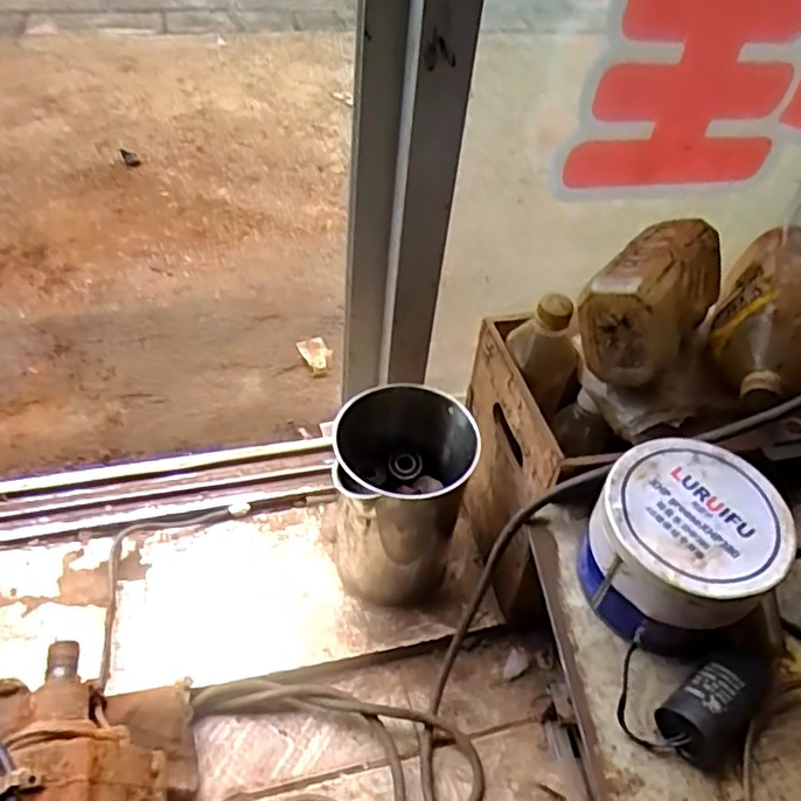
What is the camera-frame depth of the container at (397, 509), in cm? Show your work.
Edge pixels: (405, 383), (405, 605)
Actual size across the view ≈ 22.3 cm
Size in pixels = 605 - 383 = 222 px
Focal length ≈ 680 px
Depth = focal length · actual size / size in pixels = 680 · 22.3 / 222 = 68.3 cm
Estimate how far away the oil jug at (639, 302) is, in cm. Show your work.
Edge pixels: (718, 232), (586, 366)
Actual size across the view ≈ 16.1 cm
Size in pixels = √((718 - 586)² + (366 - 232)²) = 188 px
Depth = focal length · actual size / size in pixels = 680 · 16.1 / 188 = 58.2 cm
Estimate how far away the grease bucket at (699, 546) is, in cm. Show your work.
Edge pixels: (577, 551), (795, 551)
Actual size across the view ≈ 15.7 cm
Size in pixels = 795 - 577 = 218 px
Depth = focal length · actual size / size in pixels = 680 · 15.7 / 218 = 49.0 cm
